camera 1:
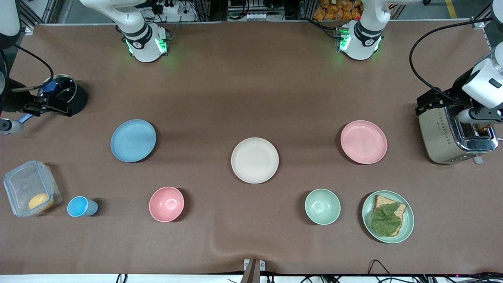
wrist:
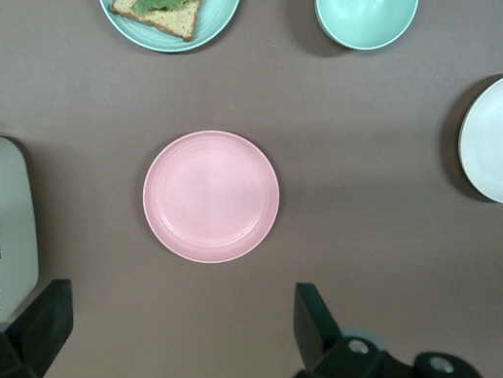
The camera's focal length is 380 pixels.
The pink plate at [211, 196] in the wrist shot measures 20.0cm across.
